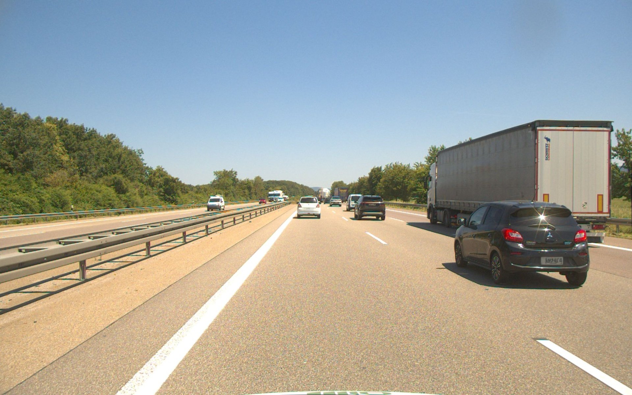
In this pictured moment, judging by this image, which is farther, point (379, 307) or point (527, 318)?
point (379, 307)

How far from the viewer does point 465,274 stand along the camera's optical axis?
1074 centimetres

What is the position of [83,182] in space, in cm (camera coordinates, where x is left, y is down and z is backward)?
(3076, -141, -6883)

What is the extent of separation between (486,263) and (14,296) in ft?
27.1

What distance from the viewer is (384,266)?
38.9 ft

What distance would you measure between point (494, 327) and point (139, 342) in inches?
160

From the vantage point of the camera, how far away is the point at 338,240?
19.0m

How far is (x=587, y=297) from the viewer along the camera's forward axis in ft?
27.5

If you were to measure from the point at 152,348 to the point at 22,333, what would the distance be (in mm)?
1755

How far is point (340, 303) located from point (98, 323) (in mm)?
3232

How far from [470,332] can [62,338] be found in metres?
4.53

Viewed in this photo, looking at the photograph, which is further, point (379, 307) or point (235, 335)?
point (379, 307)

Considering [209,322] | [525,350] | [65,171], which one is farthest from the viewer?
[65,171]

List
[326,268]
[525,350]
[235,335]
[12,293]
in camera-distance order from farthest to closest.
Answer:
[326,268] → [12,293] → [235,335] → [525,350]

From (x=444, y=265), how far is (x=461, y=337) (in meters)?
6.29

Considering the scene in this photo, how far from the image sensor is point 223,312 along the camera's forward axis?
7.16m

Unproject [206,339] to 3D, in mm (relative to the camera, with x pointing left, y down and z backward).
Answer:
(1259, 1509, -5811)

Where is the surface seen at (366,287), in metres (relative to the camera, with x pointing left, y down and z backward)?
(-0.78, 1.52, -9.16)

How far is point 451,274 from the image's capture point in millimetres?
10685

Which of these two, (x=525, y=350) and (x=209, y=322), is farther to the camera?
(x=209, y=322)

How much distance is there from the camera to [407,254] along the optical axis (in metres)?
14.4

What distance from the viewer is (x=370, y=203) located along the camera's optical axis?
3514cm

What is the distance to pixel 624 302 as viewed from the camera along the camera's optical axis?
317 inches
